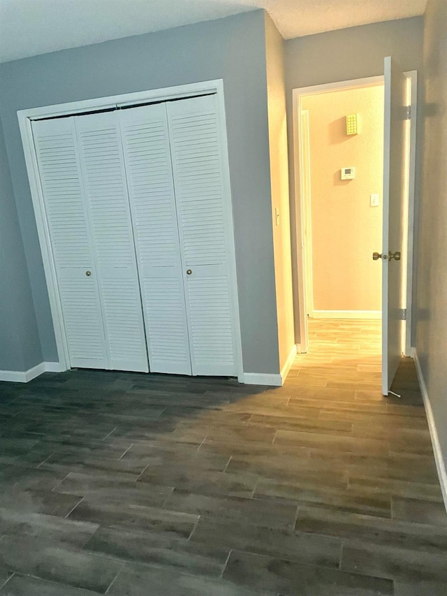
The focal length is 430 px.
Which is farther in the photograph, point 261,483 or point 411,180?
point 411,180

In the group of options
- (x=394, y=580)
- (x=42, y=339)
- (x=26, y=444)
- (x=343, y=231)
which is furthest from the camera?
(x=343, y=231)

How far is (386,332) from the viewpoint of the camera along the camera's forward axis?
2.69 m

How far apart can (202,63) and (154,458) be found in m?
2.40

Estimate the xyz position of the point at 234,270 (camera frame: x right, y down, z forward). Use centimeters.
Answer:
(8, -20, 301)

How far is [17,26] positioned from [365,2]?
2069 mm

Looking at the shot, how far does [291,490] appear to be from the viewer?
1986 mm

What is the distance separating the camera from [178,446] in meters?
2.41

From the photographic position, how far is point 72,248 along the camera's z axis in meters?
3.36

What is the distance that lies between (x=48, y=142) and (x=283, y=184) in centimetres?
178

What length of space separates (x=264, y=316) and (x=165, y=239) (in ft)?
2.99

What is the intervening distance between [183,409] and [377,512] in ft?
4.51

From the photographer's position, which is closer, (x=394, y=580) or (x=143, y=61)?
(x=394, y=580)

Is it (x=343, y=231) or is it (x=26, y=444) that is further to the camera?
(x=343, y=231)

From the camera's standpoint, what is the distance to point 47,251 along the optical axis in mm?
3395

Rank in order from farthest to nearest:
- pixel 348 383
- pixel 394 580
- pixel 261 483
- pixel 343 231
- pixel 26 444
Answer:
pixel 343 231 > pixel 348 383 > pixel 26 444 > pixel 261 483 > pixel 394 580

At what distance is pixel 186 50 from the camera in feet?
8.98

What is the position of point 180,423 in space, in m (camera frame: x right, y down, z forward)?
(-0.27, 0.78, 2.65)

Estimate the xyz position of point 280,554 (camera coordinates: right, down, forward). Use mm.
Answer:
(217, 977, 1637)

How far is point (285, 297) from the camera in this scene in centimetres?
326

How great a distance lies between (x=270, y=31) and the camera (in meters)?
2.72

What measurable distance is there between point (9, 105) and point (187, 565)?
10.6ft

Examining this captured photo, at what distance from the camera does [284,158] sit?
10.6ft
